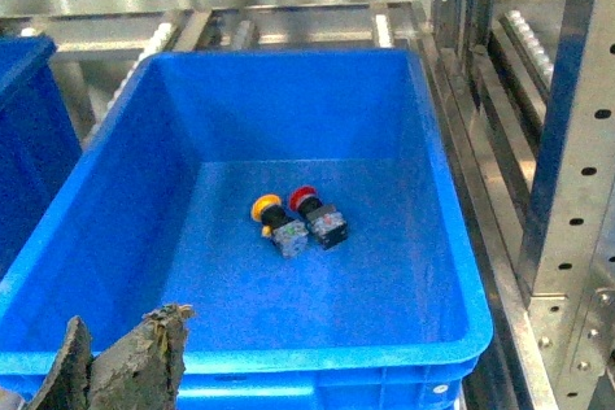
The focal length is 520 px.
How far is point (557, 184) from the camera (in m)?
0.390
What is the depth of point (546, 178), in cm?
40.8
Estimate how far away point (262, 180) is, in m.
0.714
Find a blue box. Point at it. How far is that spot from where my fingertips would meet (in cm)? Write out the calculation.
Where the fingertips would meet: pixel (401, 326), depth ≈ 10.0 cm
Blue box: pixel (214, 135), depth ≈ 71.9 cm
Forward = object depth - fingertip depth = 71.9 - 10.0 = 61.9 cm
Right of the fingertips ≈ -21.2 cm
Down from the fingertips ≈ -12.6 cm
Total distance = √(forward² + right² + down²) = √(61.9² + (-21.2)² + (-12.6)²) = 66.6 cm
